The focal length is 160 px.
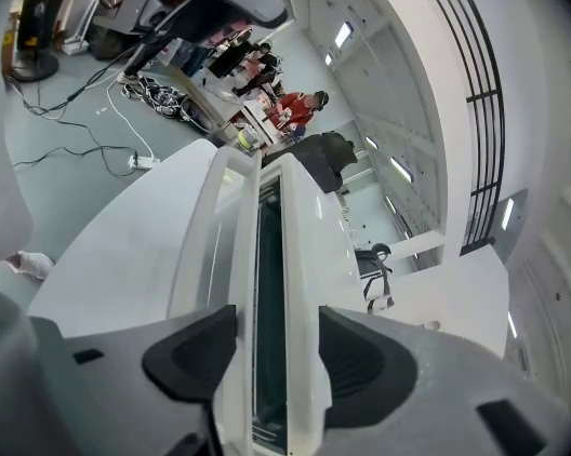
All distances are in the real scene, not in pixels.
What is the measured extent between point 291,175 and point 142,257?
28.3cm

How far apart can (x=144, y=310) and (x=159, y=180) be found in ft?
0.872

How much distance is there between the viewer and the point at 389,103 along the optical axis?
8.839 feet

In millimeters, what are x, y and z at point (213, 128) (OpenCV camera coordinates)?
(-798, -1133, 1553)

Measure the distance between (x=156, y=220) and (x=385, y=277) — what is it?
2.854 meters

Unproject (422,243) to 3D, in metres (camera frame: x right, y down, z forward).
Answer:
(2.612, 0.300, 2.608)

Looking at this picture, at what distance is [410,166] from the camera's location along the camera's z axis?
343.3cm

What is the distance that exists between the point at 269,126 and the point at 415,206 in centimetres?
476.4

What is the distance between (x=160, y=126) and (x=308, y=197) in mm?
1615

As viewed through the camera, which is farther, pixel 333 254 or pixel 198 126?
pixel 198 126

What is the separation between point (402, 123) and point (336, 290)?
4221mm

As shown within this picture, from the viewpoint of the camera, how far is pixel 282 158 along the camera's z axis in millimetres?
223

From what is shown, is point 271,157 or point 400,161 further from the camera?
point 400,161

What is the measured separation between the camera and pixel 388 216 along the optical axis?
639.6 cm

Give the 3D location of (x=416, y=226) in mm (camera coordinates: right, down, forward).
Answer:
(4370, -47, 4626)

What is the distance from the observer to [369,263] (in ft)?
8.136

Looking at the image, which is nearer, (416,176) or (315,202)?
(315,202)

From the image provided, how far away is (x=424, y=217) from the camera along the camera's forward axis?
12.412 feet

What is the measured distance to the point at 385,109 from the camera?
3068mm

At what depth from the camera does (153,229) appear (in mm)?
252

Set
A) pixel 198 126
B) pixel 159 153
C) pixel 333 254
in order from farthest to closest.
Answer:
pixel 198 126 > pixel 159 153 > pixel 333 254

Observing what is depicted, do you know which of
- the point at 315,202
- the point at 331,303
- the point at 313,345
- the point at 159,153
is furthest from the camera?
the point at 159,153

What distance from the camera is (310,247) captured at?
0.514ft
